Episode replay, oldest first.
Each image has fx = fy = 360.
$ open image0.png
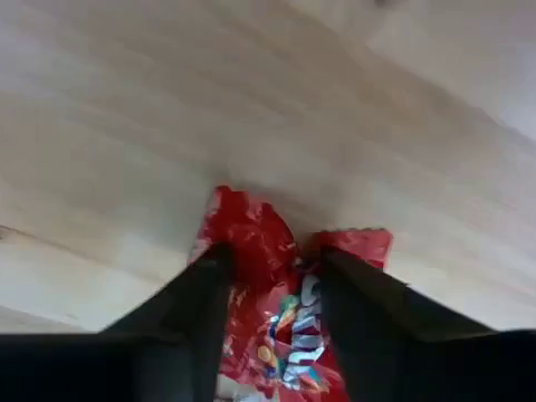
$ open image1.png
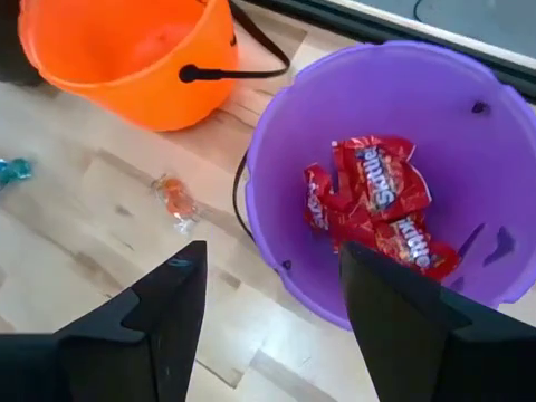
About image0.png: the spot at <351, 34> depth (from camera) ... 64 millimeters.
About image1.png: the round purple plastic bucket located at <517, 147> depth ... 224 millimeters.
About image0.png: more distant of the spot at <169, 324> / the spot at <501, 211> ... The spot at <501, 211>.
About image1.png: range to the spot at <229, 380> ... 334 millimeters.
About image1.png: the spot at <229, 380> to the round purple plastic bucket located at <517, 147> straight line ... 293 millimeters.
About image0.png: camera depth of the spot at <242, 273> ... 97 millimeters.
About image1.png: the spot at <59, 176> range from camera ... 410 millimeters.
